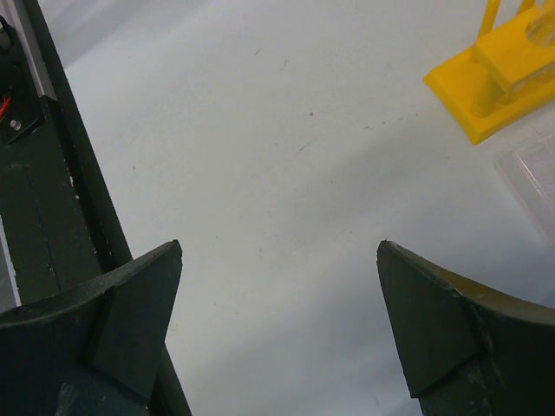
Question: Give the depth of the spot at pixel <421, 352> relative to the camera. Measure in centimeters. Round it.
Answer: roughly 10 centimeters

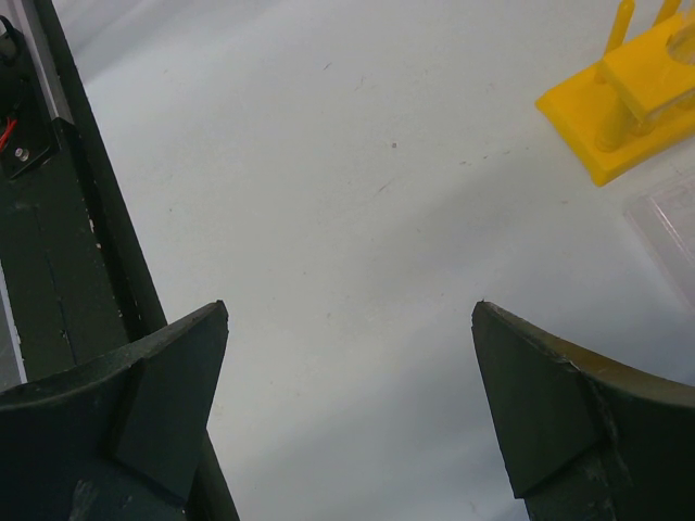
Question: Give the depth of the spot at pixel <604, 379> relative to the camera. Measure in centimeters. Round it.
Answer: roughly 8 centimeters

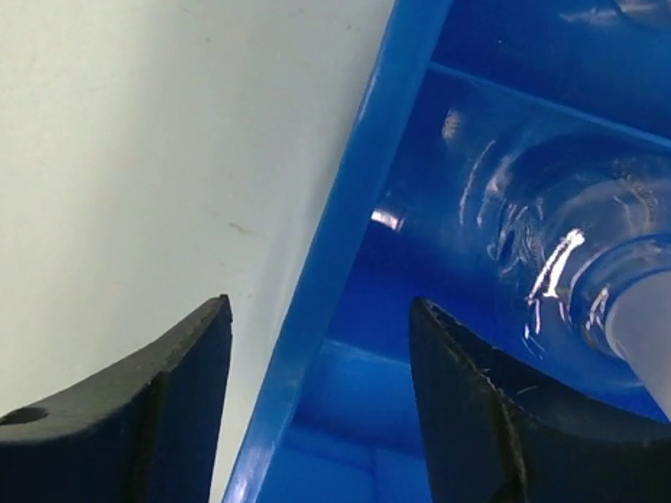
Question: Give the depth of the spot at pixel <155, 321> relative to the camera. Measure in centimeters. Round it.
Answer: roughly 24 centimeters

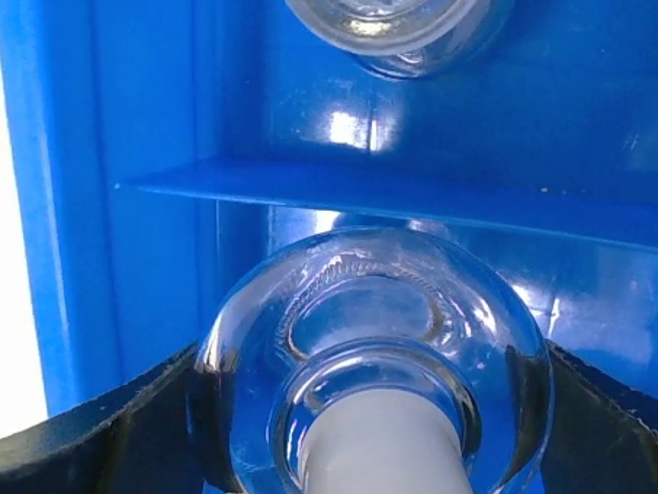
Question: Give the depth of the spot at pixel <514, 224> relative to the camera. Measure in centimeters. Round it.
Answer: roughly 14 centimeters

